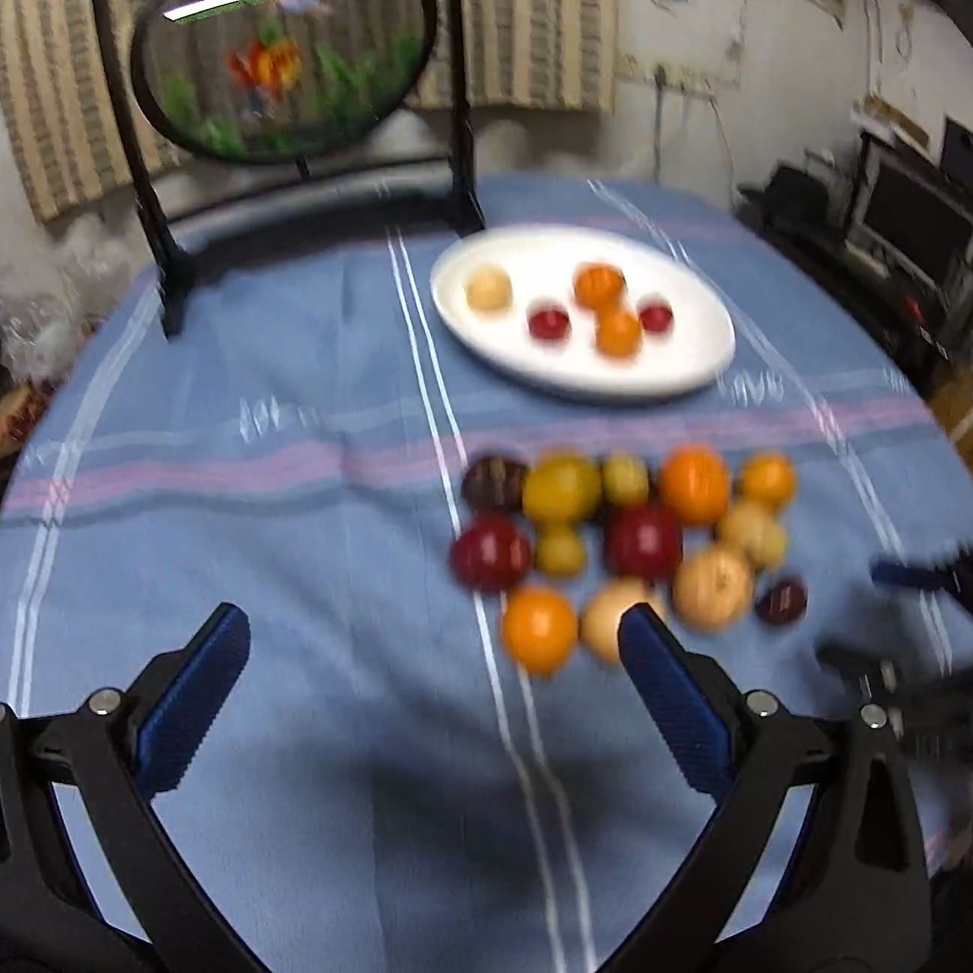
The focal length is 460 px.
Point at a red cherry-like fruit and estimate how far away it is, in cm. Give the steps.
Position in the image: (492, 555)
Opposite edges: (463, 585), (518, 529)
Span in the image = sqrt((518 - 463)^2 + (585 - 529)^2) = 78 px
Real span ≈ 3.7 cm
Depth = focal length * real span / span in the image = 460 * 3.7 / 78 = 21.8 cm
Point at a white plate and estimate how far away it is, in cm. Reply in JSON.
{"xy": [542, 258], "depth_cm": 41.3}
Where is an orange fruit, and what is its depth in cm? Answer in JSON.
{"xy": [537, 620], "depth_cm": 18.8}
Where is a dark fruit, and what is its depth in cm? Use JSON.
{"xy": [492, 484], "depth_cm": 24.7}
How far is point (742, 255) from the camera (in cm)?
43.0
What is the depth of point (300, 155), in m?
0.374
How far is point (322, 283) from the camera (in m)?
0.425
